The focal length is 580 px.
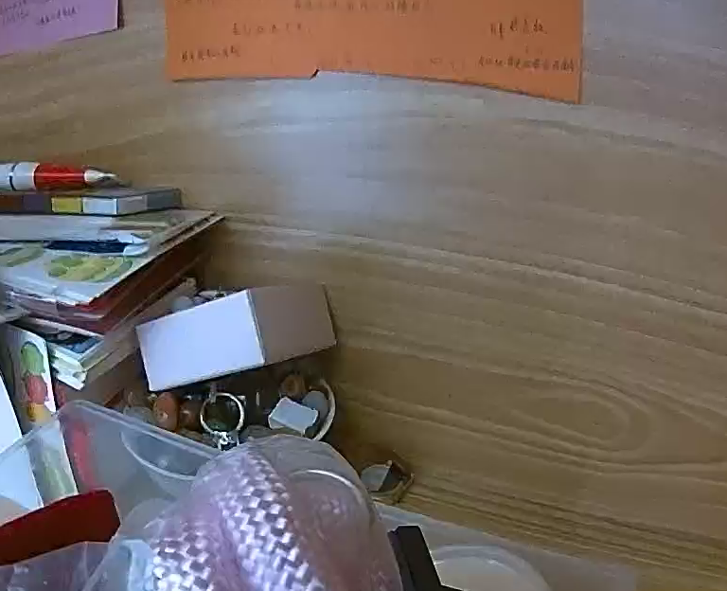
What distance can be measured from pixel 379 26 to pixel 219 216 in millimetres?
133

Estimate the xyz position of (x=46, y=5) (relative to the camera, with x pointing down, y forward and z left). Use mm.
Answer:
(-192, 296, 187)

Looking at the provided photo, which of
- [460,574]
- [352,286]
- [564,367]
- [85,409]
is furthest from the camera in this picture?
[352,286]

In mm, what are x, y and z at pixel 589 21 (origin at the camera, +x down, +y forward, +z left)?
(-117, 214, -95)

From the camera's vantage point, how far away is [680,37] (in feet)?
0.660

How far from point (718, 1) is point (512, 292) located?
0.554 feet

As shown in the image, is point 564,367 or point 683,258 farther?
point 564,367

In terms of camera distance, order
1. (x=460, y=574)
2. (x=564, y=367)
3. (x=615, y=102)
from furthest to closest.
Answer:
(x=564, y=367) → (x=615, y=102) → (x=460, y=574)

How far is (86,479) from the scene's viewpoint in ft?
0.869

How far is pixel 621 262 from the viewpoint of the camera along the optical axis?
24.7cm

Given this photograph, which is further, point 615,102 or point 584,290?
point 584,290

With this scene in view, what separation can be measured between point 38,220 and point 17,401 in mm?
97

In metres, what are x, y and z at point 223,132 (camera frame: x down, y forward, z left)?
(-0.088, 0.295, 0.071)

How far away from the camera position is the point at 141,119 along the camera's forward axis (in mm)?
308

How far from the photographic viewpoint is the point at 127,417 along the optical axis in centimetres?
24.5

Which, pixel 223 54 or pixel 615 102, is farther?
pixel 223 54

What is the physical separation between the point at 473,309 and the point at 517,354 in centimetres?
3.1

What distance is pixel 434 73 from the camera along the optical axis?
24.7cm

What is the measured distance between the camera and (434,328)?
0.962 feet

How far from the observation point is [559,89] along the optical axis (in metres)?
0.230

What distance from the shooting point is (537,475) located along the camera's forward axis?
0.298 meters

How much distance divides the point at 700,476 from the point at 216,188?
30.1 cm

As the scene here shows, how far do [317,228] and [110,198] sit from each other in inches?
4.20
